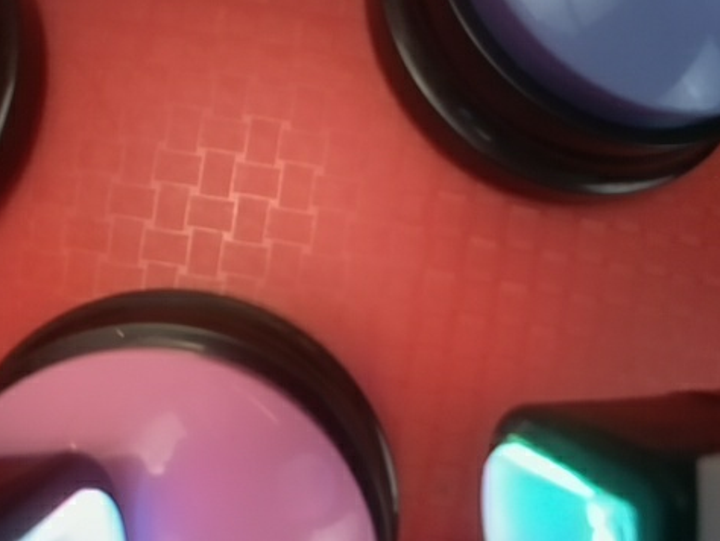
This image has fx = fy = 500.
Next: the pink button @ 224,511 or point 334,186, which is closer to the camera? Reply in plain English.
Of the pink button @ 224,511 and point 334,186, the one in front from the camera's view is the pink button @ 224,511.

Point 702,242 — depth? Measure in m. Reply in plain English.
The estimated depth of point 702,242 from the camera is 0.121 meters.

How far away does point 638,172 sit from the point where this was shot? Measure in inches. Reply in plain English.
The depth of point 638,172 is 4.1 inches.

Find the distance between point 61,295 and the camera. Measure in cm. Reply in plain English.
Point 61,295 sits 9.7 centimeters from the camera.

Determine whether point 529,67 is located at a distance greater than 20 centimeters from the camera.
No.

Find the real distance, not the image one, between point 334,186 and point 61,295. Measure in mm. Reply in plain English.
The distance separating point 334,186 and point 61,295 is roughly 61 millimeters.

